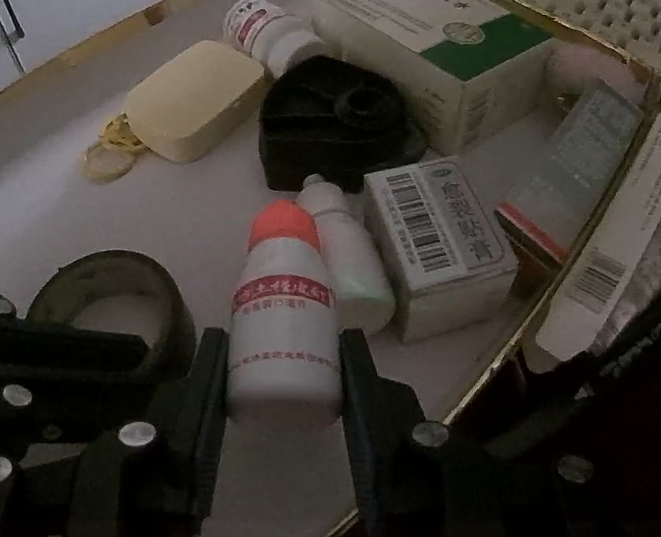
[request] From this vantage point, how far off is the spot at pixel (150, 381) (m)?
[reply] Around 0.123 metres
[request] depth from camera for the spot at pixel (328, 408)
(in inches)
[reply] Around 4.0 inches
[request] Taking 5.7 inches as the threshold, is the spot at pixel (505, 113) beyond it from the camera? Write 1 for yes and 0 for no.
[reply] 1
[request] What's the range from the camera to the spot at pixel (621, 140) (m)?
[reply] Around 0.151 metres
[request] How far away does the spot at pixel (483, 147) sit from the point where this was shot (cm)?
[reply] Around 19.5 centimetres
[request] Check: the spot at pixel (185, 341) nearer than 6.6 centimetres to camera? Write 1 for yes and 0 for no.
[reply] 0
